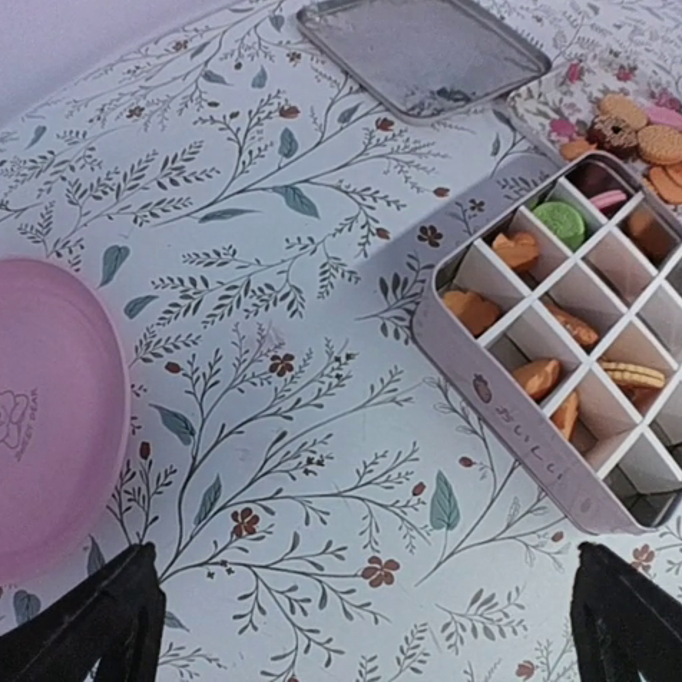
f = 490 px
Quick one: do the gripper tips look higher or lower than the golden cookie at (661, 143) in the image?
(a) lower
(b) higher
(a)

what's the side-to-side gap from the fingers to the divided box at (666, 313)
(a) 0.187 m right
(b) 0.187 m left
(a)

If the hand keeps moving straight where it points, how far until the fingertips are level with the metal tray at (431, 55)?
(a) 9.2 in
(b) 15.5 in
(b)

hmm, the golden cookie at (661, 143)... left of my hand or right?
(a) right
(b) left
(a)

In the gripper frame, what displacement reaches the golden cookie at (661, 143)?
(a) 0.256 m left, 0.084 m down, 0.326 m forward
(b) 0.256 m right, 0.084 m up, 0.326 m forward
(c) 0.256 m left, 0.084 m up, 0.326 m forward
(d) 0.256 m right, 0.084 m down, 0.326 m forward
(b)

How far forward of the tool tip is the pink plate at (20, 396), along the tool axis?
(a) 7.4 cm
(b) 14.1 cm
(b)

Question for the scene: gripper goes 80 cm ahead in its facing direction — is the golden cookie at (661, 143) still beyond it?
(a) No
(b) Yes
(a)

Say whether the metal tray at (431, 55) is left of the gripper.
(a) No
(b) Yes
(a)

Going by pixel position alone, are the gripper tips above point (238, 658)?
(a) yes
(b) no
(a)

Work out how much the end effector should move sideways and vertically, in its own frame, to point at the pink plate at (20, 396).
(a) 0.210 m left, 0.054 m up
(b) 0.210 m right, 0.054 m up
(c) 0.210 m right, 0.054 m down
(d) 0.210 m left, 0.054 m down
(d)

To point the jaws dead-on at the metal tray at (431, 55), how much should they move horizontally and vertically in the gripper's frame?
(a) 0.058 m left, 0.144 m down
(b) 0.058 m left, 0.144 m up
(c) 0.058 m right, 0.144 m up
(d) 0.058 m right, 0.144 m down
(c)

